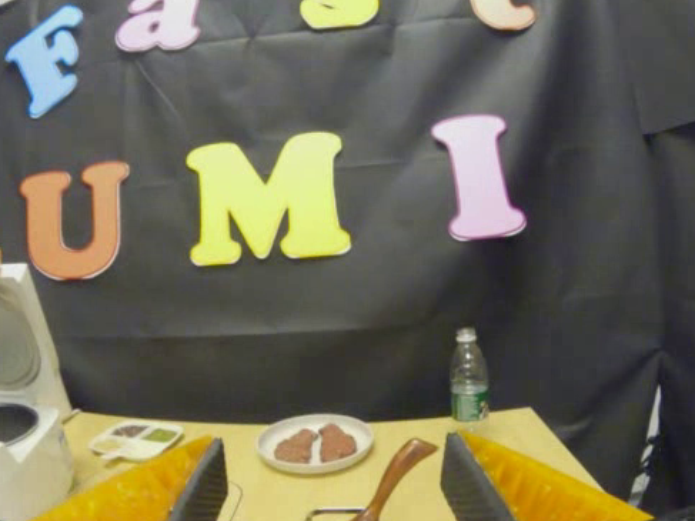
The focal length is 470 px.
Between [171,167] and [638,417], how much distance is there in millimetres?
1286

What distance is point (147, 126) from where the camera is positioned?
95.5cm

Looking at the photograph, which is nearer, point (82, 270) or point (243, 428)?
point (243, 428)

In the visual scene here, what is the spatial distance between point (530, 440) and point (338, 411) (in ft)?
1.389

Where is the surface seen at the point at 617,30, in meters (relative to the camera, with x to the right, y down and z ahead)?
(0.691, -0.656, 0.870)

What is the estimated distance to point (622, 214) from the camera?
0.876m

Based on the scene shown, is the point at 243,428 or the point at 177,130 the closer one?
the point at 243,428

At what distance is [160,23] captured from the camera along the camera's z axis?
3.109 feet

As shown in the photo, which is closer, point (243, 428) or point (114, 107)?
point (243, 428)

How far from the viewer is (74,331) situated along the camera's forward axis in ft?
3.056

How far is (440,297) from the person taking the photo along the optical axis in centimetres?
91.8

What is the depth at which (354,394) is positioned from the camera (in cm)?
93.5

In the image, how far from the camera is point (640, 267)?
2.849 ft

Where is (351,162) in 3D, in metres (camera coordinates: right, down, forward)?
(0.010, -0.237, 0.953)

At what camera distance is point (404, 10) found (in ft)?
3.112

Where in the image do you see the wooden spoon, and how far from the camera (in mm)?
[380,497], 385 mm

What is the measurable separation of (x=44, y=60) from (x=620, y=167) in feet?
4.728

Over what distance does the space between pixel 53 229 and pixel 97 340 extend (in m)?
0.320
